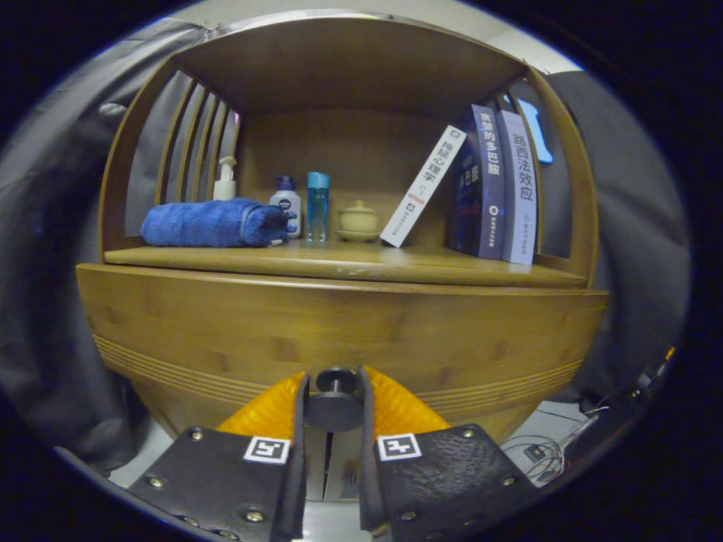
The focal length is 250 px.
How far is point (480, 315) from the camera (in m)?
0.151
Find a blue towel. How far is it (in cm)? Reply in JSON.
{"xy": [235, 223], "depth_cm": 23.8}
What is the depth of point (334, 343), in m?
0.158
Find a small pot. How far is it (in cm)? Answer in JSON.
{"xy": [358, 217], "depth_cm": 40.7}
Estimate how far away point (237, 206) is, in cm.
24.8
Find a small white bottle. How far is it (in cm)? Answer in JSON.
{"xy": [285, 198], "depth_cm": 43.4}
